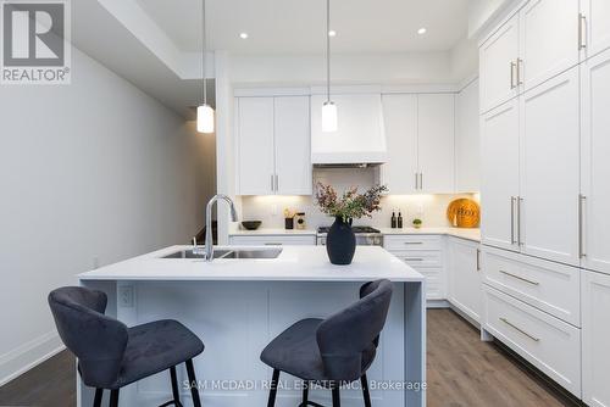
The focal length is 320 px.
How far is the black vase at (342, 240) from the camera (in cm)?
176.1
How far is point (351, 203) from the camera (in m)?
1.729
